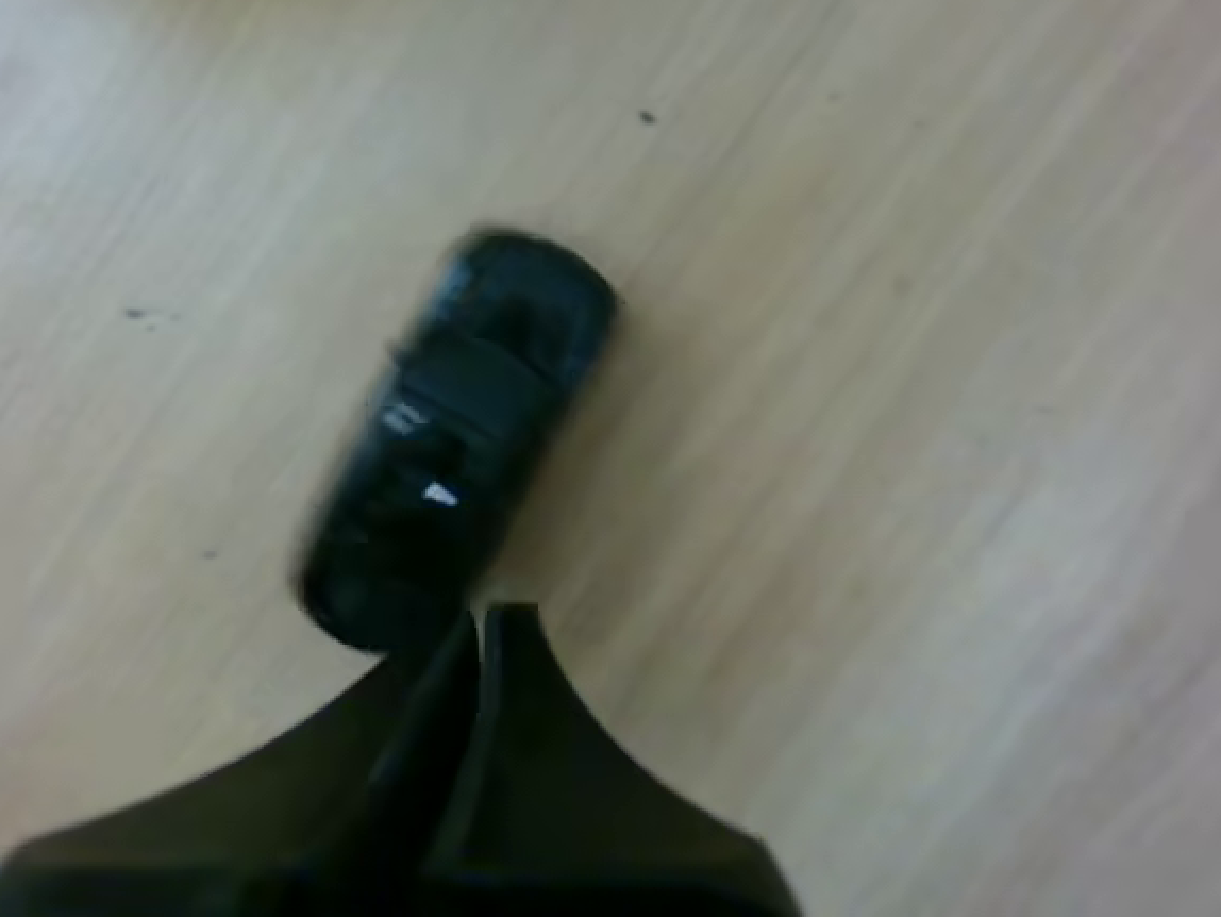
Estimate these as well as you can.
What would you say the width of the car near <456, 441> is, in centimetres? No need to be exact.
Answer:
I'd say 3 centimetres.
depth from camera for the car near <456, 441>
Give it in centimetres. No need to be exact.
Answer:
I'd say 12 centimetres.
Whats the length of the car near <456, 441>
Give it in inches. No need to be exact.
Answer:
Looks like 3 inches.
